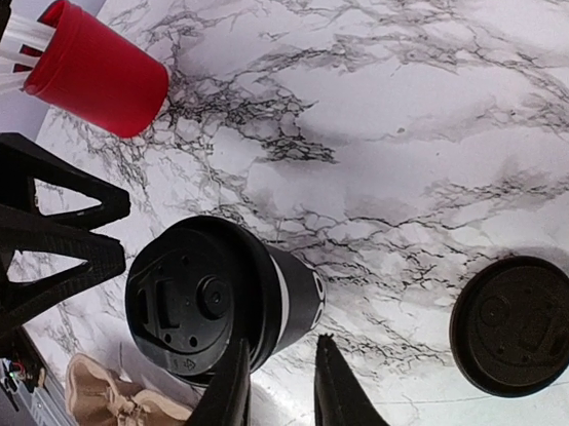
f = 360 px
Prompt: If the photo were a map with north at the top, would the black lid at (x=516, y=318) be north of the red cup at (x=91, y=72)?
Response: no

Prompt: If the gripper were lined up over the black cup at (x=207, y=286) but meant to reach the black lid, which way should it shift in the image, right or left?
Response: right

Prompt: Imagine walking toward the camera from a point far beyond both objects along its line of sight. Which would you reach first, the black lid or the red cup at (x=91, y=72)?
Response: the red cup

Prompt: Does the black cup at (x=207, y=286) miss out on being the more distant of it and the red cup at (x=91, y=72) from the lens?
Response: yes

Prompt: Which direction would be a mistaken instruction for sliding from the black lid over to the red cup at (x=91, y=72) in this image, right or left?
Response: right

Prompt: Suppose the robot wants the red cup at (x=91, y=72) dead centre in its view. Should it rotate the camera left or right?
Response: left

